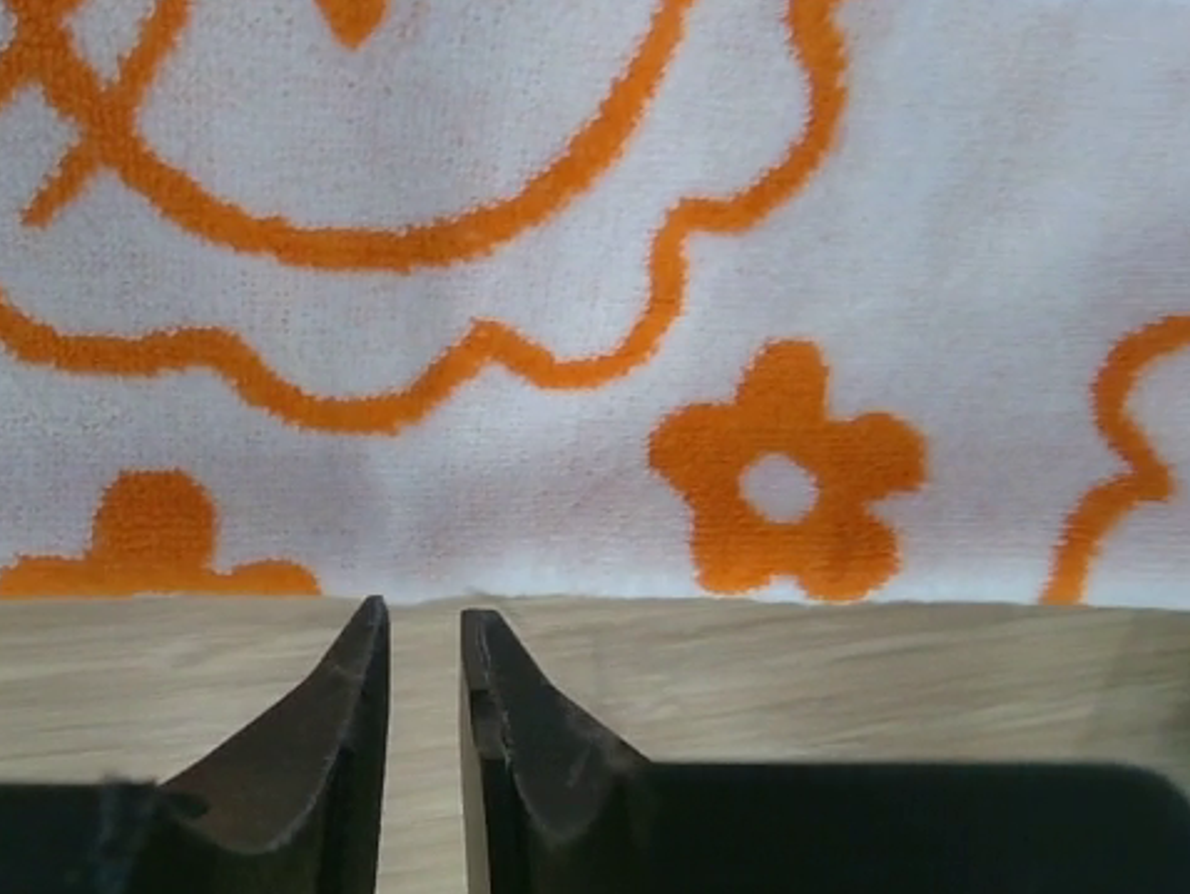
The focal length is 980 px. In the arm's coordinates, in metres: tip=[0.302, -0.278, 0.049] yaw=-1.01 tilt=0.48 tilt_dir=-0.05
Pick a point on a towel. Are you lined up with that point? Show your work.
Towel: pixel (419, 255)
Going straight down, the gripper lands at: (374, 518)
Gap right in the image: about 0.008 m
Gap up in the image: about 0.049 m
Image right, in the arm's axes = (cos(yaw), sin(yaw)) = (cos(-1.01), sin(-1.01)) = (0.532, -0.847)
Image up, in the arm's axes = (-sin(yaw), cos(yaw)) = (0.847, 0.532)
Move = gap right * image right + gap up * image up = 0.008 * (0.532, -0.847) + 0.049 * (0.847, 0.532) = (0.046, 0.019) m
Goal = tip + move = (0.302, -0.278) + (0.046, 0.019) = (0.348, -0.259) m
Length of the move = sqrt(0.046^2 + 0.019^2) = 0.050 m
Lined up (within 0.02 m)? 0.050 >= 0.02, so no
